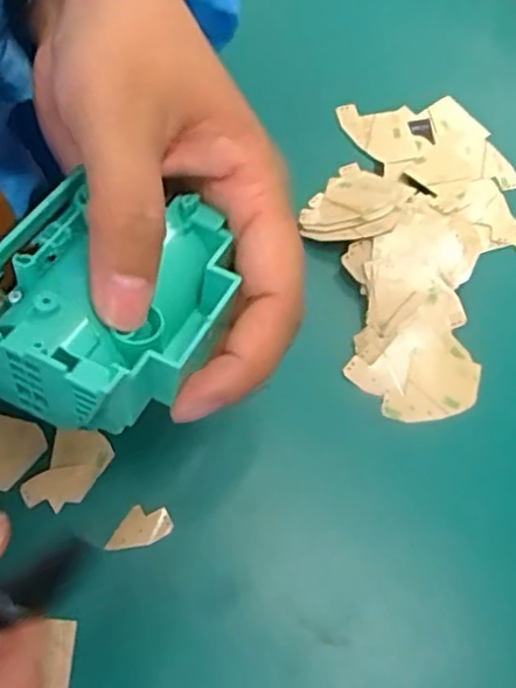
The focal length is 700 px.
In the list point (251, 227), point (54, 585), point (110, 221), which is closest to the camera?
point (110, 221)

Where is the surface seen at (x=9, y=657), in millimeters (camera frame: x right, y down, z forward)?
(-55, 69, 148)

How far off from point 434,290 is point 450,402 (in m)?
0.047

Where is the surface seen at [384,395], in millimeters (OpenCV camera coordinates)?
(52, 22, 292)

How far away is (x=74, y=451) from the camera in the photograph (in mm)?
272

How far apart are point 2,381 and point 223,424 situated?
115 millimetres

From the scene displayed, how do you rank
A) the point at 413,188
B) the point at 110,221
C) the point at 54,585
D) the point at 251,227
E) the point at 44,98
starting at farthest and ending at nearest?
the point at 413,188, the point at 54,585, the point at 44,98, the point at 251,227, the point at 110,221

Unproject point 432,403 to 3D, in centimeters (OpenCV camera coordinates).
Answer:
(7.2, 2.5, 29.2)

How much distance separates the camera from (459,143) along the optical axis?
1.131 feet

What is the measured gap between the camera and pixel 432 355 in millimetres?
295

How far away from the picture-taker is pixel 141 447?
275 millimetres

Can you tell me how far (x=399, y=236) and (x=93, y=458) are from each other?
0.522 feet

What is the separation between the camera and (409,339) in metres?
0.296

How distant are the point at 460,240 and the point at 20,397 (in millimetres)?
203

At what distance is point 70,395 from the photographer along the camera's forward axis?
0.583 ft

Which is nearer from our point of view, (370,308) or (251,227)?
(251,227)

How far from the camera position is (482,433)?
33.0 cm

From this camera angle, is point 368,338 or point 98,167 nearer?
point 98,167

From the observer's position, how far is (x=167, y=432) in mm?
279

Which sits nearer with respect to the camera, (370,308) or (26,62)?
(26,62)

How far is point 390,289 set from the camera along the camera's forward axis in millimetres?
299

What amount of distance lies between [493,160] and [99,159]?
227mm
